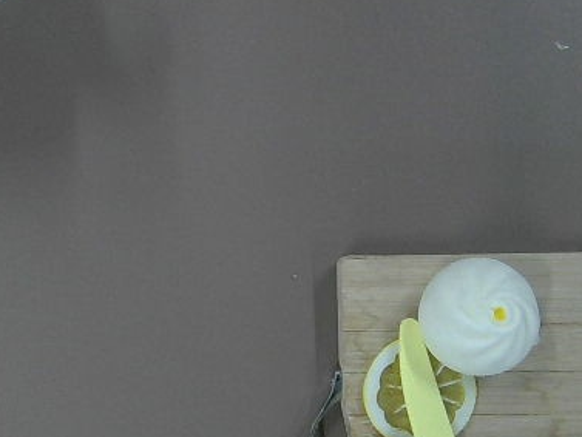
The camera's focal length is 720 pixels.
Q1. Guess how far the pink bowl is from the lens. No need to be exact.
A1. No pink bowl in this image.

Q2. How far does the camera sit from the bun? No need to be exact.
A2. Roughly 35 centimeters.

